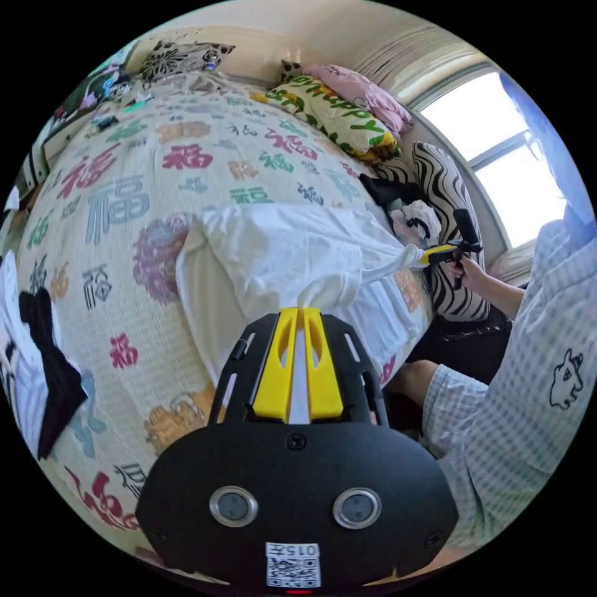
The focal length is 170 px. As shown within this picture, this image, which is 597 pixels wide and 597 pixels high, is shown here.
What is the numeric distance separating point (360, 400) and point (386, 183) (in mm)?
1151

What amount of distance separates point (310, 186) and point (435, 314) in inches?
33.40

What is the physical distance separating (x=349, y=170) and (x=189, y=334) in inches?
39.55

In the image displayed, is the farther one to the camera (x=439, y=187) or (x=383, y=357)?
(x=439, y=187)

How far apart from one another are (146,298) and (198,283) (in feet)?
0.324

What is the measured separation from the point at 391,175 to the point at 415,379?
1237mm

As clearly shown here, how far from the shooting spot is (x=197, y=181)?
1.057 ft

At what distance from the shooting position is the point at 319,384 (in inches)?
2.78

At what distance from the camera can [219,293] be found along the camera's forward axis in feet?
0.941

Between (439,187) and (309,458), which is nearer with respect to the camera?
(309,458)

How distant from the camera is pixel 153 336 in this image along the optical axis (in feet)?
0.735

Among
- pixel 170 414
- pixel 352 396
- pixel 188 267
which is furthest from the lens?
pixel 188 267

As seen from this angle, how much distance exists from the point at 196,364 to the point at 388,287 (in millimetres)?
555

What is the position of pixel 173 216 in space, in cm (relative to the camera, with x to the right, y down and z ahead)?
(-26.6, -18.0, 27.9)

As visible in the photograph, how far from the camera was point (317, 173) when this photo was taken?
1.844 ft

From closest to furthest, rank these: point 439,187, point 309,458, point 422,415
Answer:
point 309,458, point 422,415, point 439,187

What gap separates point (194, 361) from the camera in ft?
0.819

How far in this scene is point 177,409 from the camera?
0.211 metres

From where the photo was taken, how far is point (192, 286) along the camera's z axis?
0.895ft

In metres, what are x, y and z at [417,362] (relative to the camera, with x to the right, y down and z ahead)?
(0.475, 0.239, 0.598)

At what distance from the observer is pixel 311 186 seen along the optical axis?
0.511 metres

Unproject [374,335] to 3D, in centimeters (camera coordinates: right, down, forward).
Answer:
(19.5, 8.5, 44.1)

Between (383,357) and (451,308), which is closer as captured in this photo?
(383,357)
